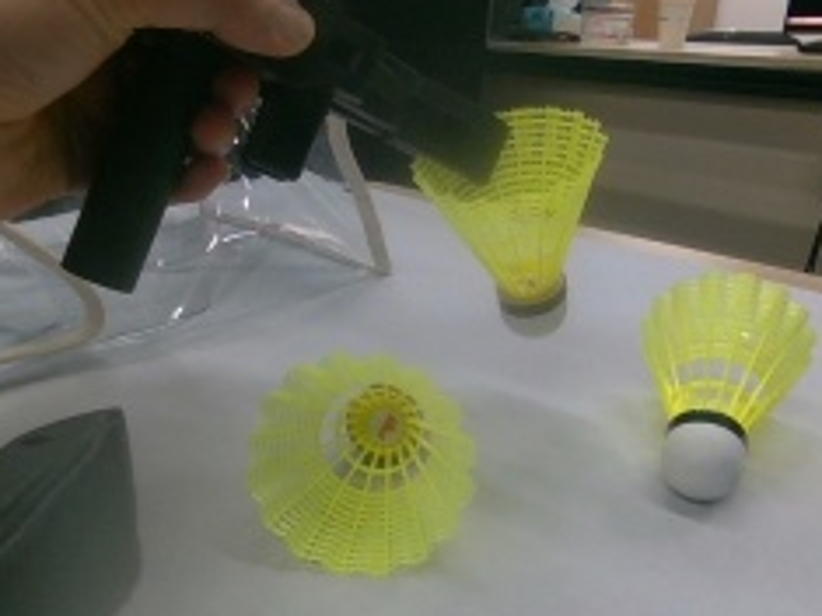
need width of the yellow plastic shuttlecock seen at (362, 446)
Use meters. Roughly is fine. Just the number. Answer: 0.06
